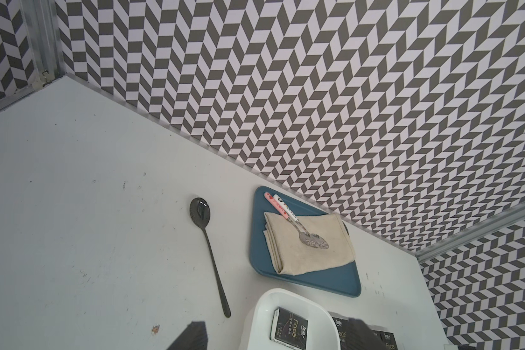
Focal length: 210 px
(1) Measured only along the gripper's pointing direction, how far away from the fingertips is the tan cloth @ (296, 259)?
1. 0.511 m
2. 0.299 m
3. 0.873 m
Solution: 2
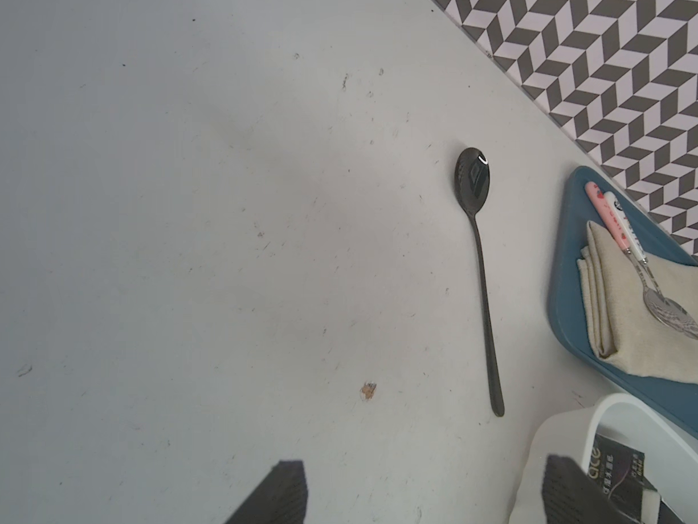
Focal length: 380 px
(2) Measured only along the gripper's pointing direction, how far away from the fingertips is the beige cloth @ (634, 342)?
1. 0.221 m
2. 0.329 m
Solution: 1
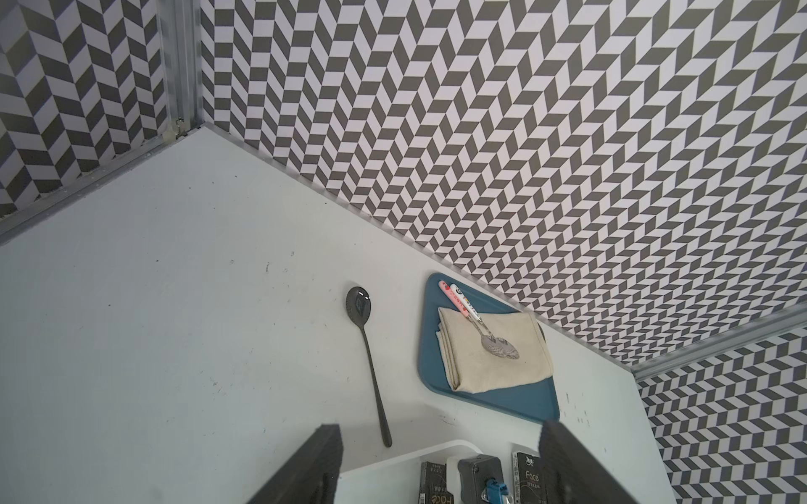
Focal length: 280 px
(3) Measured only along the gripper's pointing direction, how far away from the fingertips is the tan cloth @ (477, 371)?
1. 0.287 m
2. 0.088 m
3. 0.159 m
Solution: 1
